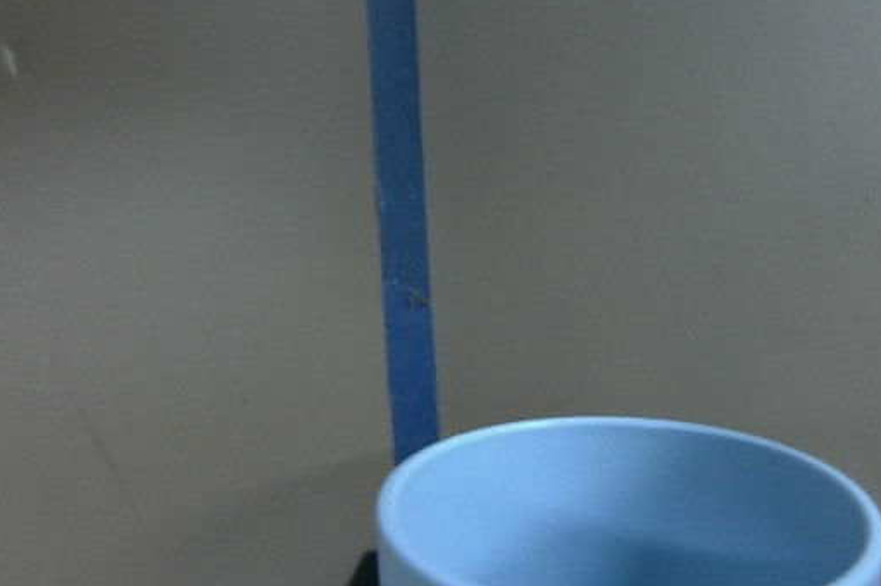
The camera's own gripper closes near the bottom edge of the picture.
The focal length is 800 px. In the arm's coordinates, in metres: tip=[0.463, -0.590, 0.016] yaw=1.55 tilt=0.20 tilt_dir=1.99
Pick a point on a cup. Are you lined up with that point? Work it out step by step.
Cup: at (574, 555)
Spot straight below the gripper: (609, 575)
Offset right in the picture ≈ -0.008 m
Offset up in the picture ≈ 0.007 m
Picture right, in the arm's axes = (cos(yaw), sin(yaw)) = (cos(1.55), sin(1.55)) = (0.021, 1.000)
Picture up, in the arm's axes = (-sin(yaw), cos(yaw)) = (-1.000, 0.021)
Move = offset right · picture right + offset up · picture up = -0.008 · (0.021, 1.000) + 0.007 · (-1.000, 0.021) = (-0.007, -0.008) m
Goal = tip + move = (0.463, -0.590) + (-0.007, -0.008) = (0.456, -0.598) m
Distance to move = √((-0.007)² + (-0.008)²) = 0.011 m
Lined up (within 0.02 m)? 0.011 < 0.02, so yes
